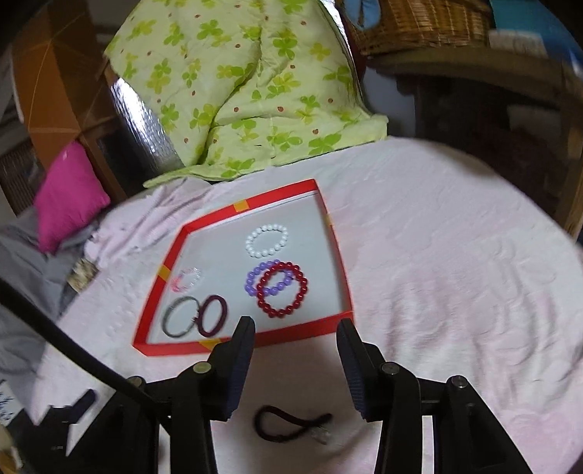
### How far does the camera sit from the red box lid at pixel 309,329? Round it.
Somewhere near 20 centimetres.

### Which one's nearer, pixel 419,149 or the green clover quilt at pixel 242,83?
Pixel 419,149, I think.

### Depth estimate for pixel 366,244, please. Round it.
About 29 centimetres.

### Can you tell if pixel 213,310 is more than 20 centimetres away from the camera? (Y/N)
Y

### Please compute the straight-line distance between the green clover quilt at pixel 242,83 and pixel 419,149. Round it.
My estimate is 65 centimetres.

